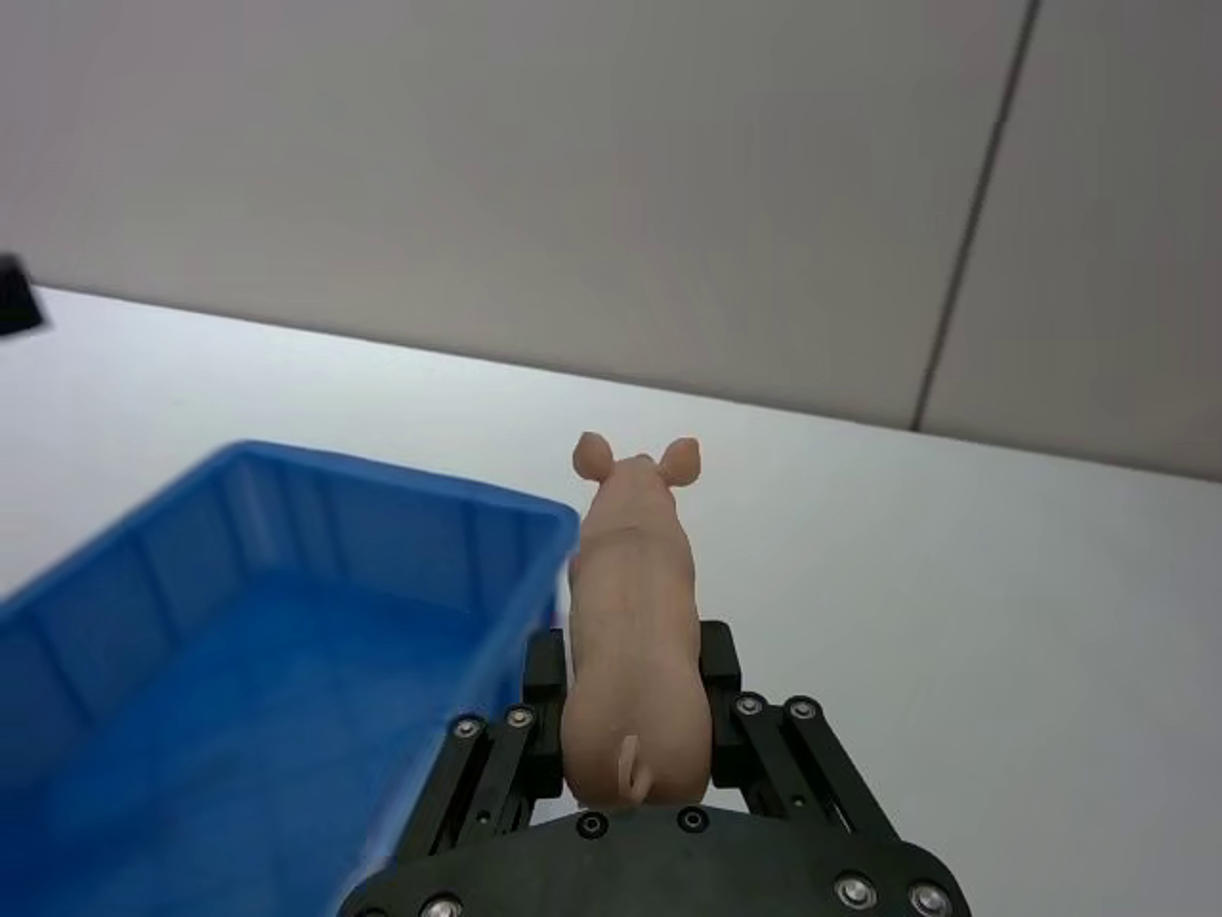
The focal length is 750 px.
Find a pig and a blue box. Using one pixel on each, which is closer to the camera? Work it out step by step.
Pig: at (631, 595), depth ≈ 14.8 cm
Blue box: at (289, 501), depth ≈ 36.0 cm
Comparison: 14.8 < 36.0
Closer: pig
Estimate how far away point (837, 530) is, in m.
0.43
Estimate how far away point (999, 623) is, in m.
0.37
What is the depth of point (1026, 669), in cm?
34.7
